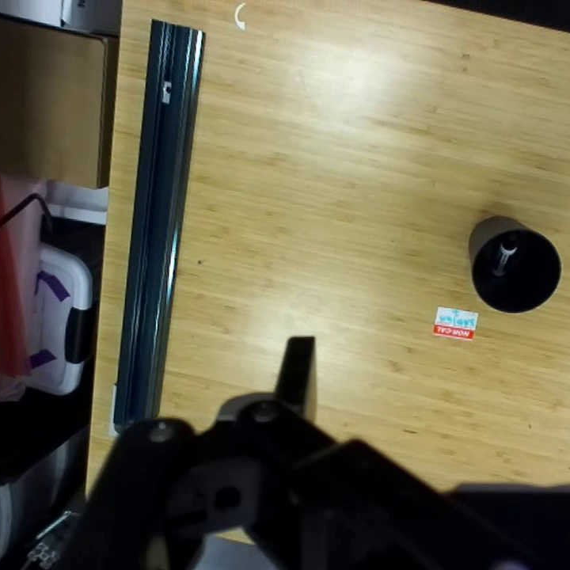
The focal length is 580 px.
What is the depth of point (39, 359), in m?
1.080
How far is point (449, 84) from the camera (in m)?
0.653
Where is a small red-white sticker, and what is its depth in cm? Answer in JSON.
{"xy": [455, 324], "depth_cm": 74.5}
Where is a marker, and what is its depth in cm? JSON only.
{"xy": [507, 255], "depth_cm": 64.7}
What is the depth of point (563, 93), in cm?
64.7
